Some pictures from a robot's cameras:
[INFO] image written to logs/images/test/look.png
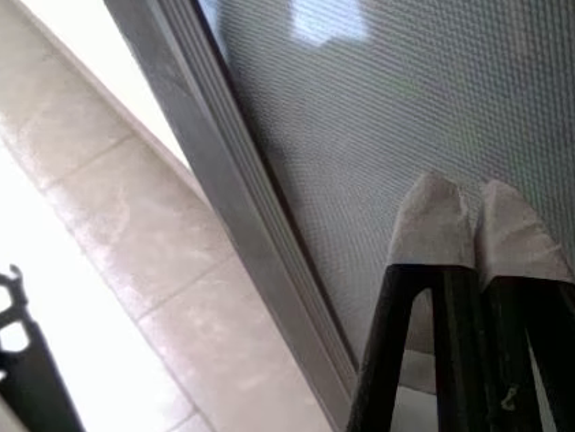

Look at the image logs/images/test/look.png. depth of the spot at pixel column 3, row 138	2.73 m
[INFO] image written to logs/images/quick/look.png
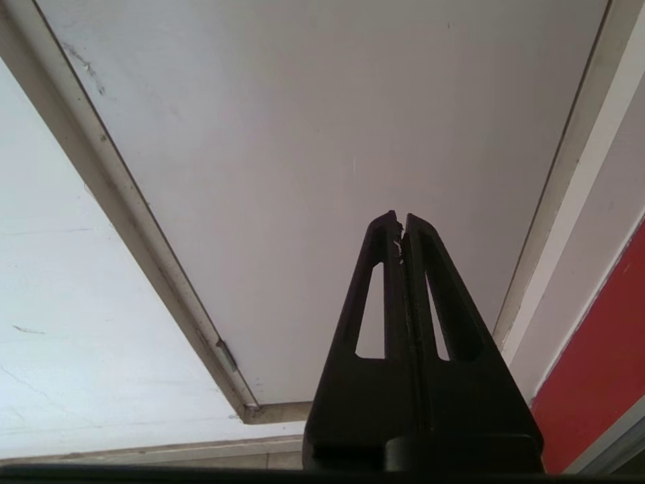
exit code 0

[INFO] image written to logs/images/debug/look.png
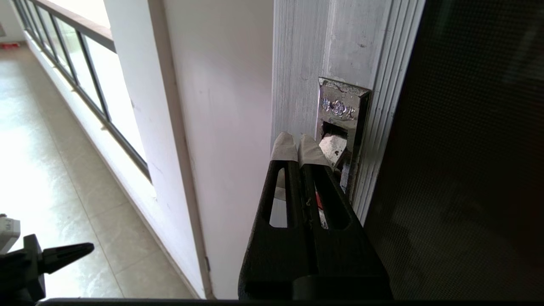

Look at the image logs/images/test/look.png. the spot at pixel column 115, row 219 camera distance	2.28 m
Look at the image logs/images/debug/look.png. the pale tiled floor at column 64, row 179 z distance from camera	2.44 m
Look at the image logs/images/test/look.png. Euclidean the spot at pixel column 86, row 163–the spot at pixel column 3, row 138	0.38 m
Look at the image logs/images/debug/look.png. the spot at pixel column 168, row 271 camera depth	1.67 m
